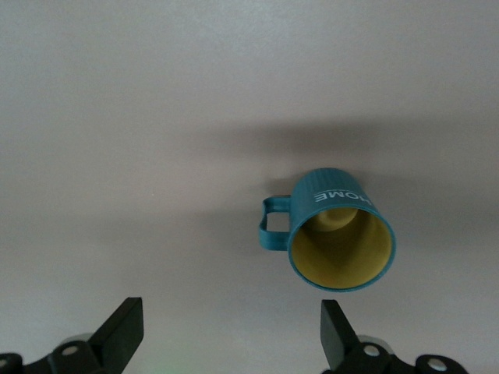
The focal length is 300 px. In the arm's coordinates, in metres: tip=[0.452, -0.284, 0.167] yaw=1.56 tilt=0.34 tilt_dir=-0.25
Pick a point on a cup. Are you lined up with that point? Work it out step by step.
Cup: at (341, 238)
Going straight down, the gripper lands at: (255, 182)
Gap right in the picture: about 0.091 m
Gap up in the picture: about -0.053 m
Picture right, in the arm's axes = (cos(yaw), sin(yaw)) = (cos(1.56), sin(1.56)) = (0.011, 1.000)
Picture up, in the arm's axes = (-sin(yaw), cos(yaw)) = (-1.000, 0.011)
Move = gap right * picture right + gap up * picture up = 0.091 * (0.011, 1.000) + (-0.053) * (-1.000, 0.011) = (0.054, 0.090) m
Goal = tip + move = (0.452, -0.284) + (0.054, 0.090) = (0.506, -0.194) m
Distance to move = sqrt(0.054^2 + 0.090^2) = 0.105 m
Lined up (within 0.02 m)? 0.105 >= 0.02, so no
